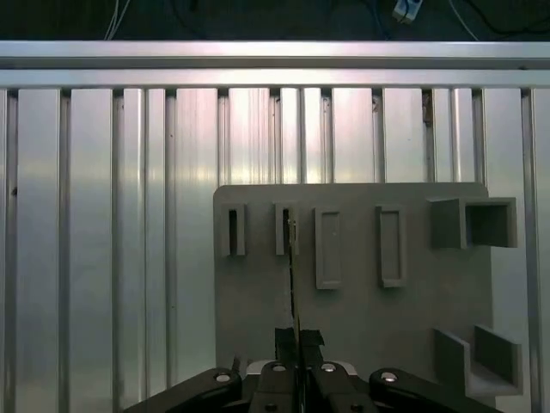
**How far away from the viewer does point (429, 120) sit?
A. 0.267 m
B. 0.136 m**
A.

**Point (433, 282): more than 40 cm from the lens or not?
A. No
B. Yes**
A.

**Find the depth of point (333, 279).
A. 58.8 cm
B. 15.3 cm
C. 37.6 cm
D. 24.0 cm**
D.

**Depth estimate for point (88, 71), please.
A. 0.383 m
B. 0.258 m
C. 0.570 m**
B.

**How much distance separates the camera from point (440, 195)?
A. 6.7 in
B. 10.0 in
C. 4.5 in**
B.

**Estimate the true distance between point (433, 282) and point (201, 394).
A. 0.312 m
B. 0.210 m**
B.

